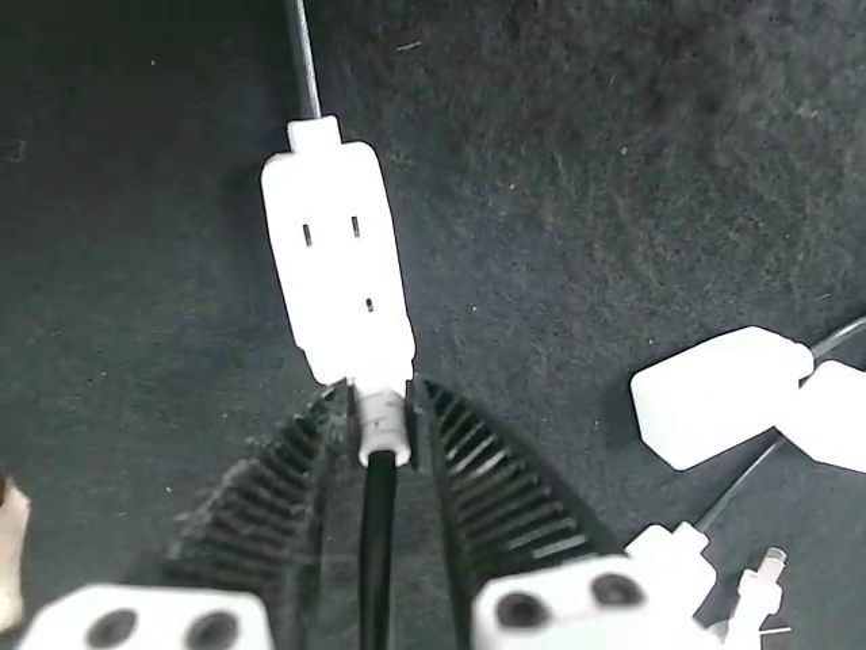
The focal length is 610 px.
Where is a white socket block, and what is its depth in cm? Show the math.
Pixel: (705, 400)
Edges: (640, 430), (810, 352)
Size in the image = √((810 − 640)² + (430 − 352)²) = 187 px
Real size ≈ 6.0 cm
Distance from the camera = focal length × real size ÷ size in the image = 610 × 6.0 ÷ 187 = 19.6 cm
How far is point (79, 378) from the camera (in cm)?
17.0
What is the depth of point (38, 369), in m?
0.167
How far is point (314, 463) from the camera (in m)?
0.105
